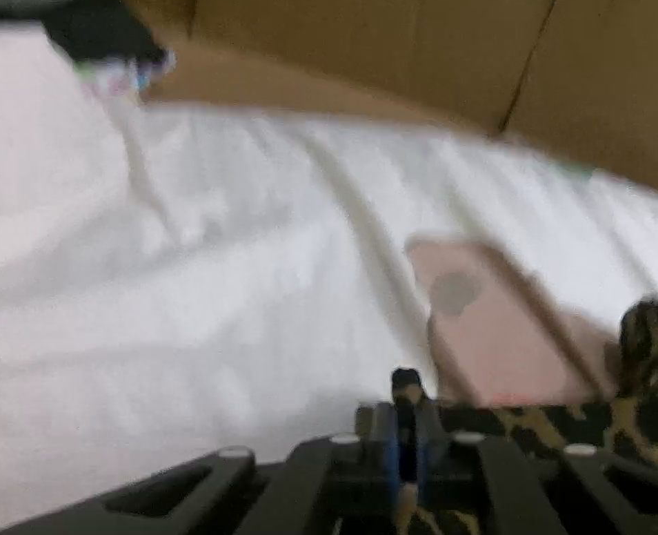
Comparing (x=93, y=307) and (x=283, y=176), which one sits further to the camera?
(x=283, y=176)

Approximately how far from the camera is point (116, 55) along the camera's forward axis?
0.318m

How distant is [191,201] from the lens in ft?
0.761

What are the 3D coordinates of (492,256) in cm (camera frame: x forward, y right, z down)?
(23.8, 7.9, -0.6)

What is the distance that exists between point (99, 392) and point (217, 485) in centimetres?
10.1

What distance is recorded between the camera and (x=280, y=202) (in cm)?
24.1

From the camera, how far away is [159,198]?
0.755 ft

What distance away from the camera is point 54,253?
0.647ft

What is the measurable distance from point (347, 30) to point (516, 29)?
0.429 feet

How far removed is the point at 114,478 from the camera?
0.142 metres

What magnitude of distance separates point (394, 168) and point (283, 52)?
0.650 feet

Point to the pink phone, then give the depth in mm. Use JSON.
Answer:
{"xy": [495, 324], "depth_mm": 210}

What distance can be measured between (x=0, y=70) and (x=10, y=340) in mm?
150

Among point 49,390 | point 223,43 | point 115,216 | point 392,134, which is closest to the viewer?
point 49,390

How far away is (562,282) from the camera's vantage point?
23.5 centimetres

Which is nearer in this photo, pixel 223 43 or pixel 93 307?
pixel 93 307

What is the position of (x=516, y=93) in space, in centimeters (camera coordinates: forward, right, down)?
(35.5, 14.0, -13.6)

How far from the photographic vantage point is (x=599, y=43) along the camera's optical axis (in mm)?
304
